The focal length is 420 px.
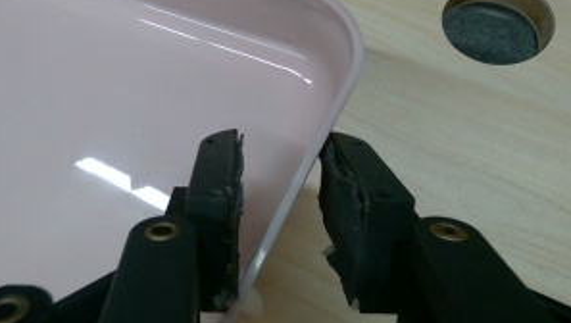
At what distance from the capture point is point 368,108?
0.676 feet

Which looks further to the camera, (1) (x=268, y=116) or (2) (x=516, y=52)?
(2) (x=516, y=52)

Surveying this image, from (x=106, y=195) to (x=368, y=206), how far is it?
11.9 cm

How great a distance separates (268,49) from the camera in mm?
171

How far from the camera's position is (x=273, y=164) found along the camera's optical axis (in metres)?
0.159

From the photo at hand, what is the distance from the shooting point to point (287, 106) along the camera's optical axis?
166mm

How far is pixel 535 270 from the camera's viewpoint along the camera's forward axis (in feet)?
0.582

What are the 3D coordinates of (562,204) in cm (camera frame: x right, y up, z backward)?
(11.3, -1.7, -18.4)

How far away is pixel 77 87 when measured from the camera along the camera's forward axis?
0.175 m

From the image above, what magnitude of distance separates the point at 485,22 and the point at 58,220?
0.227 m

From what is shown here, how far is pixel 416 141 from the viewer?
0.198 metres

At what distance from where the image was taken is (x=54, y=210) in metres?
0.157

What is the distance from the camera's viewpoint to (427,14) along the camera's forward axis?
0.219m

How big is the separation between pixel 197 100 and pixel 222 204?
0.101 metres

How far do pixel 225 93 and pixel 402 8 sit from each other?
4.45 inches

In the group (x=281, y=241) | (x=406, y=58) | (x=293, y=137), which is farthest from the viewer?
(x=406, y=58)

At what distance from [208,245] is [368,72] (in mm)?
157

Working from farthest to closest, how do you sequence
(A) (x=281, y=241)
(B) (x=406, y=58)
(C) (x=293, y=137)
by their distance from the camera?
1. (B) (x=406, y=58)
2. (A) (x=281, y=241)
3. (C) (x=293, y=137)

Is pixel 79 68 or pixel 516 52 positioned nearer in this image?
pixel 79 68

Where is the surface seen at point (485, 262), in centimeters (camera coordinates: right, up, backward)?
(3.0, -1.5, -6.8)

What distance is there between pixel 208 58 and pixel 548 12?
16.9 cm

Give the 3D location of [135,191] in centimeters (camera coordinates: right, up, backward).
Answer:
(-5.9, -1.2, -15.9)

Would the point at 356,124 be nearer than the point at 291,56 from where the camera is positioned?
No
